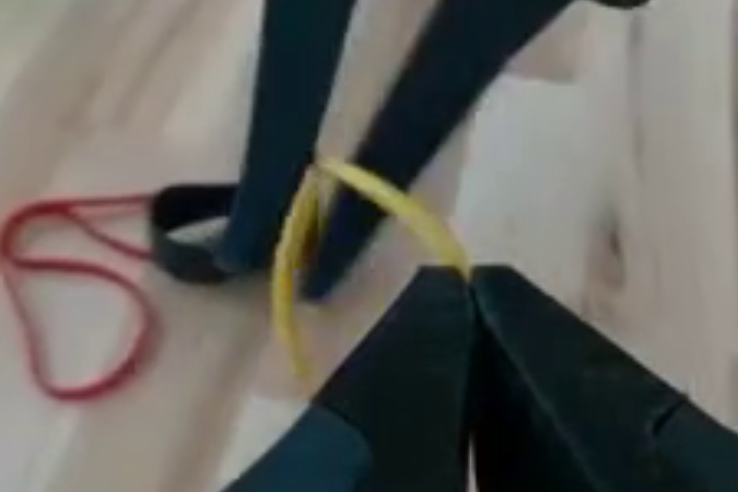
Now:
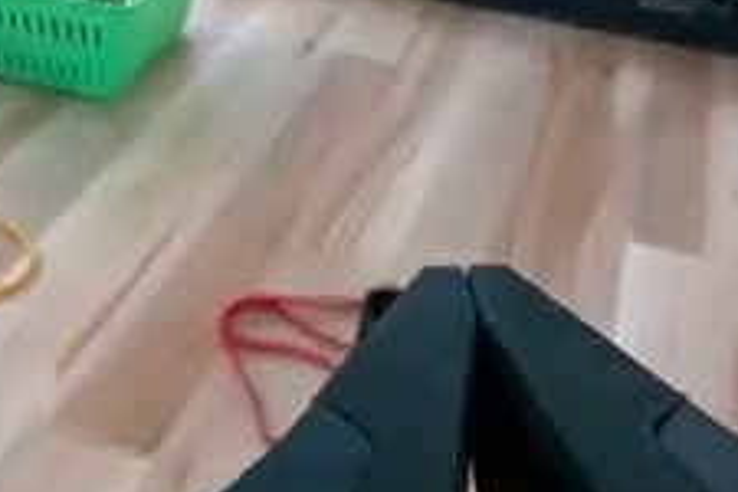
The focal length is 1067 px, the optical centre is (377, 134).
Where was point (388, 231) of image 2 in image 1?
[204, 96]
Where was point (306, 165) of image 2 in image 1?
[120, 14]
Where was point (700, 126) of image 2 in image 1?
out of view
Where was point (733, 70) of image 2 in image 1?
out of view
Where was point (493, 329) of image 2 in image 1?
on the gripper
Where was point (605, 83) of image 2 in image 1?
out of view
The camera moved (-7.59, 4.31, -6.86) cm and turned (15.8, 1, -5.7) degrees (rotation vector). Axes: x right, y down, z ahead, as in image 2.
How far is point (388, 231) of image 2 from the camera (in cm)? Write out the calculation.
Match in image 1: (204, 96)
Lens distortion: small
Corrected for the turn = (204, 96) rotated by (-15.8, -1, 5.7) degrees = (170, 376)
Parallax in x = 170 - 388 = -218 px
Pixels from centre = 170 - 377 = -207 px
Depth = (focal length × move right - pixels from centre × move ahead) / parallax = (1067 × (-7.59) - (-207) × (-6.86)) / (-218) = (-8098.53 - 1420.02) / (-218) = -9518.55 / (-218) = 43.7 cm
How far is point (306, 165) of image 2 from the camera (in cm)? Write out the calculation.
Match in image 1: (120, 14)
Lens distortion: small
Corrected for the turn = (120, 14) rotated by (-15.8, -1, 5.7) degrees = (98, 284)
Parallax in x = 98 - 306 = -208 px
Pixels from centre = 98 - 377 = -279 px
Depth = (focal length × move right - pixels from centre × move ahead) / parallax = (1067 × (-7.59) - (-279) × (-6.86)) / (-208) = (-8098.53 - 1913.94) / (-208) = -10012.47 / (-208) = 48.1 cm
